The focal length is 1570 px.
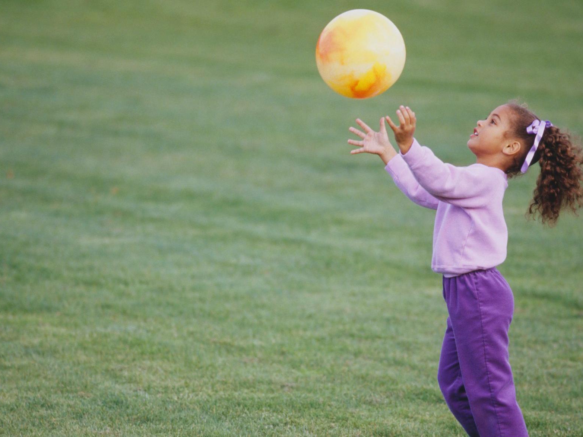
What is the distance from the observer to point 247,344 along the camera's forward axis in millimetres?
10905

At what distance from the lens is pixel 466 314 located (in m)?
6.90

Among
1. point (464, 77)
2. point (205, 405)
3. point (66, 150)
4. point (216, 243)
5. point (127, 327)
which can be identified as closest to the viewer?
point (205, 405)

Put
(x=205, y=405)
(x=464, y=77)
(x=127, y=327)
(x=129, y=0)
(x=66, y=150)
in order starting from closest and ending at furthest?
1. (x=205, y=405)
2. (x=127, y=327)
3. (x=66, y=150)
4. (x=464, y=77)
5. (x=129, y=0)

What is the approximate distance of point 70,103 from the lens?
2848 centimetres

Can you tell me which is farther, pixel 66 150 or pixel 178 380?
pixel 66 150

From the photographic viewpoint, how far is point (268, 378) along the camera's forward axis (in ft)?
32.1

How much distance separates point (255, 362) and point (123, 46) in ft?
101

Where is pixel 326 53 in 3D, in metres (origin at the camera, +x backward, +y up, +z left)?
(-7.85, 0.83, -0.18)

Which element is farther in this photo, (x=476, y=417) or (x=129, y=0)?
(x=129, y=0)

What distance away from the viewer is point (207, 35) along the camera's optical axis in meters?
45.1

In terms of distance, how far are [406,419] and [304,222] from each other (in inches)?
341

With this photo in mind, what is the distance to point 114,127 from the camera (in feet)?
84.4

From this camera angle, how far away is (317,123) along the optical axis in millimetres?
27862

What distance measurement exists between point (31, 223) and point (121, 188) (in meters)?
3.27

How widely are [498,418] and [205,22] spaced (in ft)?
139

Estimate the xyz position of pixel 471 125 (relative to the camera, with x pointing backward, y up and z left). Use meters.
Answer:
(-27.81, 1.66, -3.20)

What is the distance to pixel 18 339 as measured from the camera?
10733 millimetres

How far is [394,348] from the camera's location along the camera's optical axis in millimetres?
11035

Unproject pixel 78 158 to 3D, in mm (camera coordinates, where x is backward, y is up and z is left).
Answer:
(-21860, 840, 2971)

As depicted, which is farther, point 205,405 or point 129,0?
point 129,0

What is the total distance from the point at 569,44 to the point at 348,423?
130 ft

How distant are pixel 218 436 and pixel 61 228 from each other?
26.8 feet
